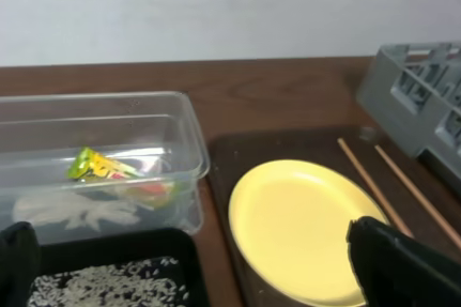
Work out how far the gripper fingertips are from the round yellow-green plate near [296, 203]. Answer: About 364 millimeters.
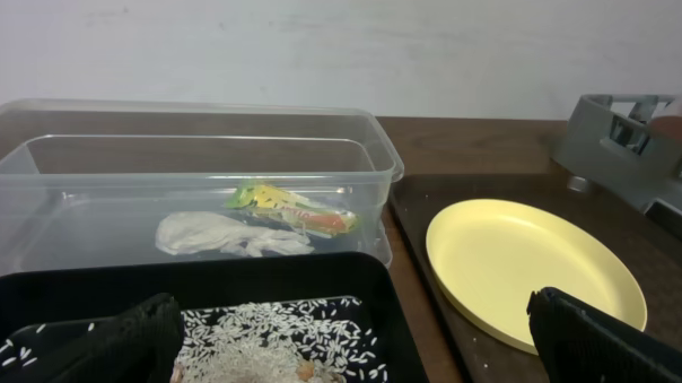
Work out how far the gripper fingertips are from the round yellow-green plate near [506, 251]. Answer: About 309 millimeters.
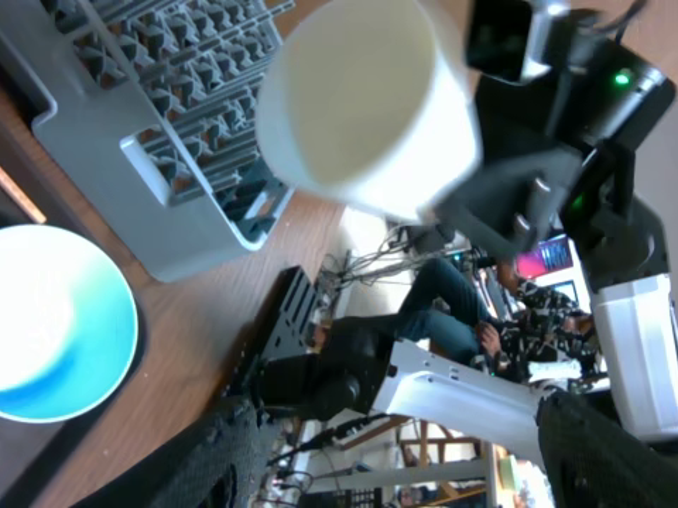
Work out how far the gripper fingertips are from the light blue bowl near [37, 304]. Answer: About 323 millimeters.
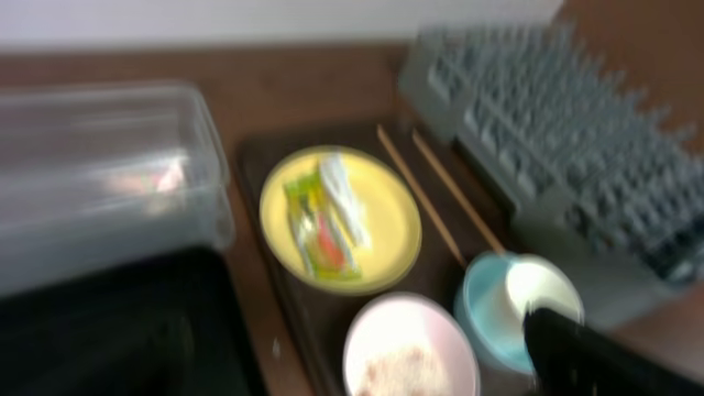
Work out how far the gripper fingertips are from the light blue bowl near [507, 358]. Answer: About 294 millimeters.
